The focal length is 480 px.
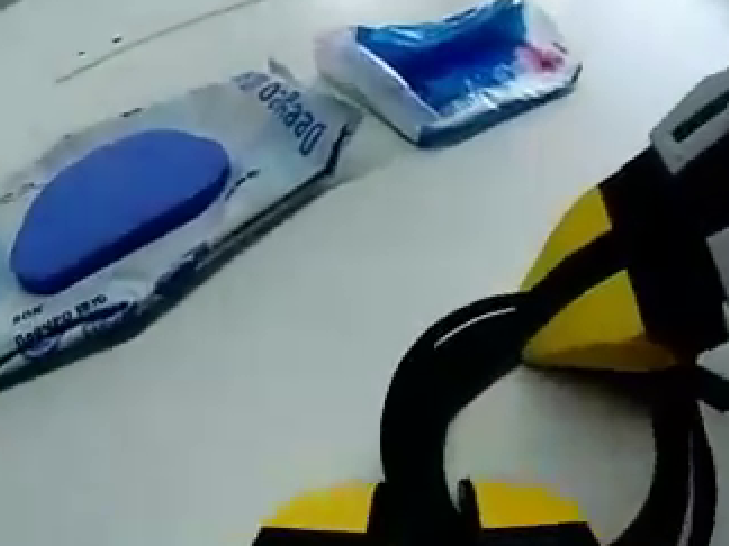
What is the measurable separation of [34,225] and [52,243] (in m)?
0.020

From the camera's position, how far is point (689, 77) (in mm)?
277

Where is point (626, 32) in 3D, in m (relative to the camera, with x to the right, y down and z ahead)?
(0.217, -0.207, 0.321)

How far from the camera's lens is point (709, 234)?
93mm

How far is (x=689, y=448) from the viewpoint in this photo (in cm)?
11.9

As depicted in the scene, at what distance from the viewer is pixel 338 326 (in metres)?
0.158

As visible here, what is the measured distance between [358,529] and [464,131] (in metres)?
0.187

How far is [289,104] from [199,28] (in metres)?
0.198

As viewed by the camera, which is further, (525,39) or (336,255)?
(525,39)

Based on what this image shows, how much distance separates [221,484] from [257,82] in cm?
19.2

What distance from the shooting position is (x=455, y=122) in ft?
0.700

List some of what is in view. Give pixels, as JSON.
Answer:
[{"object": "looped black cable", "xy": [435, 380]}]

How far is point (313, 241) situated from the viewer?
18.2 cm

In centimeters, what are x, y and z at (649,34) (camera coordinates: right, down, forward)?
(24.4, -21.3, 32.5)

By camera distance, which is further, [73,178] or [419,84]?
[419,84]

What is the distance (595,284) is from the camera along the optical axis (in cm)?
12.7

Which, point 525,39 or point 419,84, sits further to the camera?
point 525,39

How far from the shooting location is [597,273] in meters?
0.125
